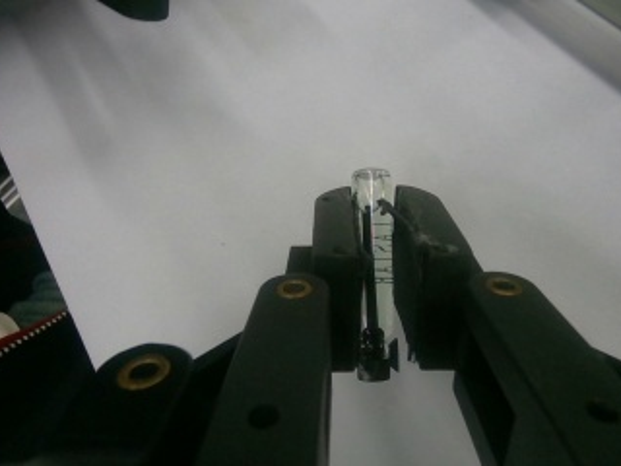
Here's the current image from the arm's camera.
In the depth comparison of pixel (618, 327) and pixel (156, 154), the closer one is pixel (618, 327).
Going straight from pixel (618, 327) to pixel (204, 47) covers 18 centimetres.
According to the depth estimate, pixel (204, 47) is 18 centimetres from the camera.
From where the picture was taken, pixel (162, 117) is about 18 centimetres away.
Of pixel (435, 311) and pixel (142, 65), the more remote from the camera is pixel (142, 65).
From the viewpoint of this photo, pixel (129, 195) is 18 centimetres away.
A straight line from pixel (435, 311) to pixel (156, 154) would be 14 centimetres long.
